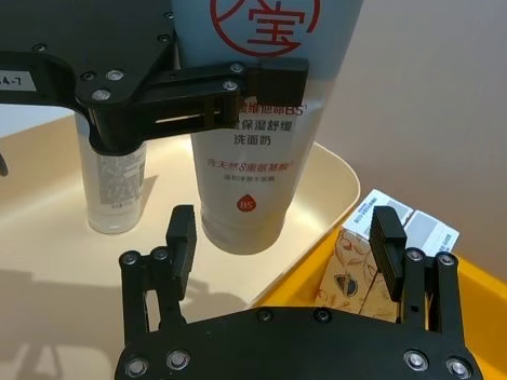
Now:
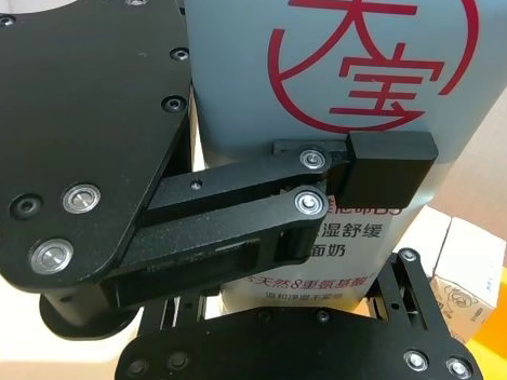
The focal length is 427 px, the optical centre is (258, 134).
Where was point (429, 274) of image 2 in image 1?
hidden
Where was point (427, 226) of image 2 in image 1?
hidden
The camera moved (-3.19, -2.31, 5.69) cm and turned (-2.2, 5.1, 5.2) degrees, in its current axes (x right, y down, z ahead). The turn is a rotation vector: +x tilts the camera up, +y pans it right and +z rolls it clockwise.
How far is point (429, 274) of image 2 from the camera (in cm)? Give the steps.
In image 1: hidden, so can't triangulate
Depth ≈ 25.0 cm
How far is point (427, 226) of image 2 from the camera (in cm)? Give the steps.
In image 1: hidden, so can't triangulate
Depth ≈ 28.5 cm
